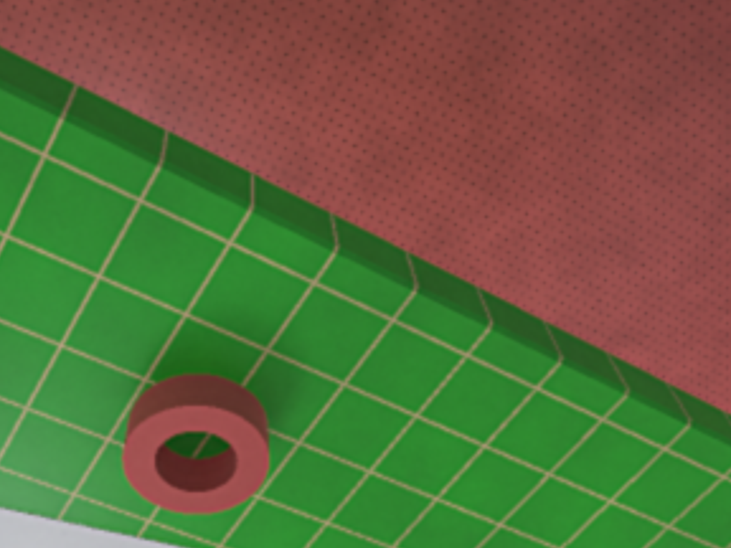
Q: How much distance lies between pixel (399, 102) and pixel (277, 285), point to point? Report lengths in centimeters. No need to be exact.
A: 64
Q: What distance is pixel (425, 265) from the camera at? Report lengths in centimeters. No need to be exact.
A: 35
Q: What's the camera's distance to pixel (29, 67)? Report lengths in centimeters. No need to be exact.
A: 29
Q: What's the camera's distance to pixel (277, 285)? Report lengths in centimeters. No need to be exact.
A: 32
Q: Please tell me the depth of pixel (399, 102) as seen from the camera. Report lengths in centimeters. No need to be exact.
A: 94
